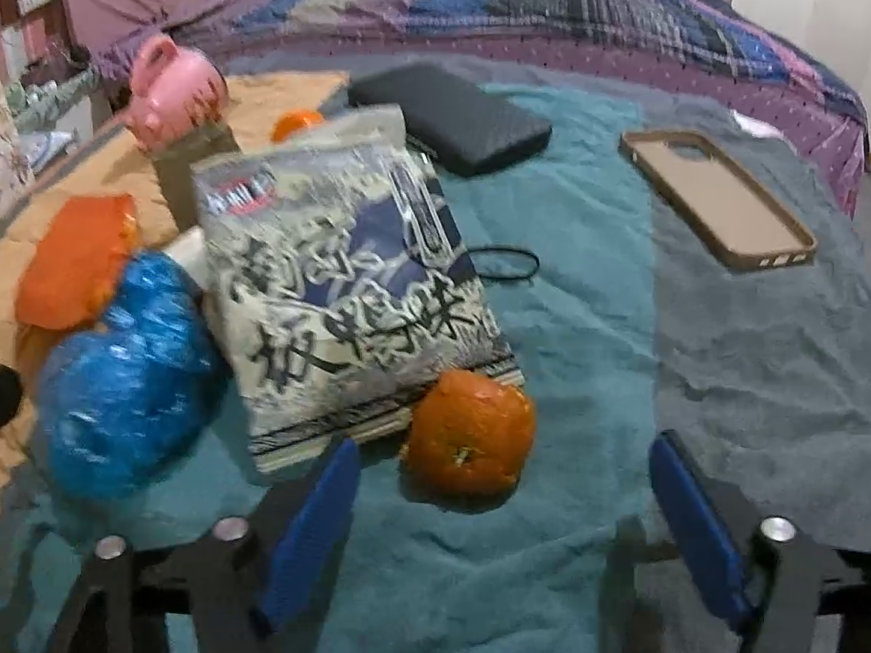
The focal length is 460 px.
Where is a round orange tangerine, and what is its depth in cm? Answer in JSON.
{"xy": [469, 442], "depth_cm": 12.7}
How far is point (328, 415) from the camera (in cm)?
13.2
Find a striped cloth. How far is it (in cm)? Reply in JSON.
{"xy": [561, 284], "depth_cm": 20.1}
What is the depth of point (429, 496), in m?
0.132
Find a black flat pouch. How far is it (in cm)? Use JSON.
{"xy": [451, 116], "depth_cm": 28.9}
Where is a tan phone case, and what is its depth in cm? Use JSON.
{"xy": [717, 198], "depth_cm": 25.7}
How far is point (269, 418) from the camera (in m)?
0.126
